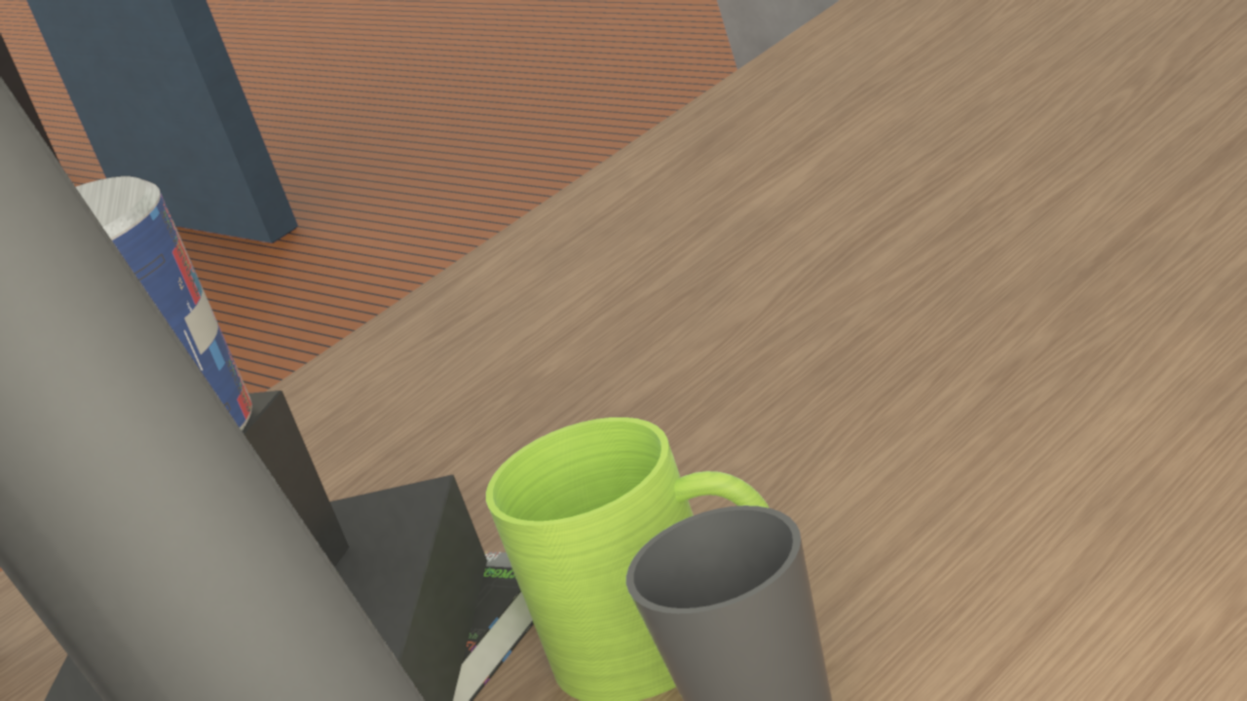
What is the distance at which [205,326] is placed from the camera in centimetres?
88.6

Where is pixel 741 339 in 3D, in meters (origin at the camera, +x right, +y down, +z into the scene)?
(0.065, -0.006, 1.193)

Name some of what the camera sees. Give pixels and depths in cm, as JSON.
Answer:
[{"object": "mug", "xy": [595, 545], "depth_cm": 89.3}]

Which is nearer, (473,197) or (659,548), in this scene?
(659,548)

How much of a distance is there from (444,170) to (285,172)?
0.348 metres

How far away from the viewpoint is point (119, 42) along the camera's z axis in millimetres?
3258

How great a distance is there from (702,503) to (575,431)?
11.9 centimetres

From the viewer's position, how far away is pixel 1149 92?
131.7 cm

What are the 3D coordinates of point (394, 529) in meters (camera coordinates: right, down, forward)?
(-0.103, 0.080, 0.975)

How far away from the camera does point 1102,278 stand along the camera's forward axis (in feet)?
3.708

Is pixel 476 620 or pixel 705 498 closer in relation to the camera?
pixel 476 620

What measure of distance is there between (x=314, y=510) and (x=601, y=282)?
399 mm

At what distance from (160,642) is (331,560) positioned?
415 mm

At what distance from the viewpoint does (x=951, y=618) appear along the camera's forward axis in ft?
2.993

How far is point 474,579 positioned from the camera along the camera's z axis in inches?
39.39

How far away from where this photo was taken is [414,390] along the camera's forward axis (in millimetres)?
1260

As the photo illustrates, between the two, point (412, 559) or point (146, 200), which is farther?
point (412, 559)

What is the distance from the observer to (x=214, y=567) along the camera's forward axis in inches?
21.36
